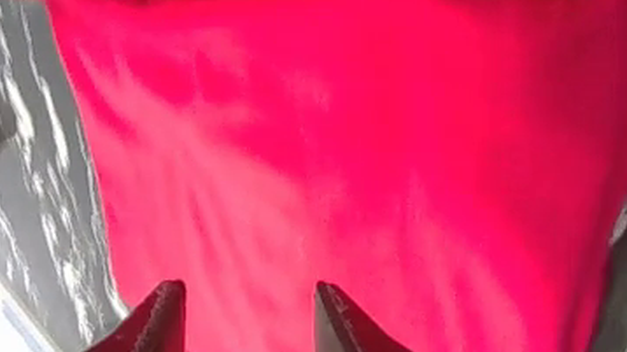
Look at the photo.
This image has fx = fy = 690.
Input: Should the hand be moved left or right to match up with the cloth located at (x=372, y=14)?
Output: Right
Input: how much further forward from the jaw tips to the cloth
In inches, please.
Output: About 1.7in
